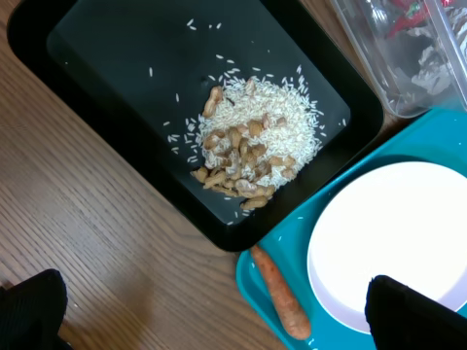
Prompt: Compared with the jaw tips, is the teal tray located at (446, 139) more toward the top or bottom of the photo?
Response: Top.

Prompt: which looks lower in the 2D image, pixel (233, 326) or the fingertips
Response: Pixel (233, 326).

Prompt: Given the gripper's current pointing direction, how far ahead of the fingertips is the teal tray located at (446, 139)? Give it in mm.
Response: 218mm.

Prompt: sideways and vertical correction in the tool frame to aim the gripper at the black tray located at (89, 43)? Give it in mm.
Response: Left 111mm and up 55mm.

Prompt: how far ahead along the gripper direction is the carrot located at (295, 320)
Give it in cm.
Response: 14.9cm.

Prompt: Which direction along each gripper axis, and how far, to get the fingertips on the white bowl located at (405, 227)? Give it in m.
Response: Right 0.194m, down 0.117m and forward 0.196m.

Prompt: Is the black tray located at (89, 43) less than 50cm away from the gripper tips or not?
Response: Yes.

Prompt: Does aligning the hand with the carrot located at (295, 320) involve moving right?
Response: Yes.

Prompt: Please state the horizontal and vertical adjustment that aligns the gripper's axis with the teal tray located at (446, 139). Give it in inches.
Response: Right 8.8in and down 1.2in.

